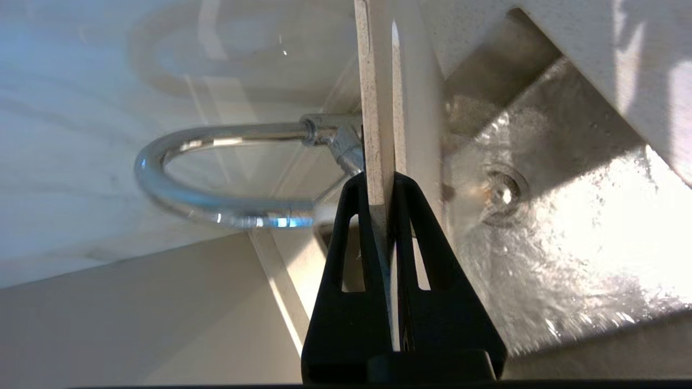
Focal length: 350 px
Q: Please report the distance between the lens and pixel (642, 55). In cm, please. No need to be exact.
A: 30
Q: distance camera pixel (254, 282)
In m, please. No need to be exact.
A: 0.85
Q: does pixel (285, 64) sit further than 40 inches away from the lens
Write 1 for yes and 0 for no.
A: 0
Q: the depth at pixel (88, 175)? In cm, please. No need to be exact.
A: 47
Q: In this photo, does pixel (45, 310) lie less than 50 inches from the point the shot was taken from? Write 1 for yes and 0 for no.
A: 1
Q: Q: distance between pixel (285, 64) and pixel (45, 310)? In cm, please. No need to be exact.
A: 63
